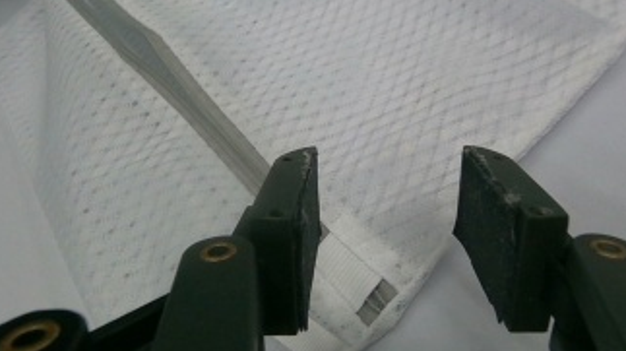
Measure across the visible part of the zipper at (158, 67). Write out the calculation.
True size ≈ 1.7 cm
Edges: (147, 78), (174, 53)
Apparent size = √((174 - 147)² + (78 - 53)²) = 37 px
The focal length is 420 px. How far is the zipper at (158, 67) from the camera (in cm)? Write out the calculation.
Distance = focal length · true size / apparent size = 420 · 1.7 / 37 = 19.3 cm
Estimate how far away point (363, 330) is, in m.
0.129
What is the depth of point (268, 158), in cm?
16.2
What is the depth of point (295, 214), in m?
0.078
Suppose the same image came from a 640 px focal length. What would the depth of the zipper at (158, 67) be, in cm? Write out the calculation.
Distance = focal length · true size / apparent size = 640 · 1.7 / 37 = 29.4 cm
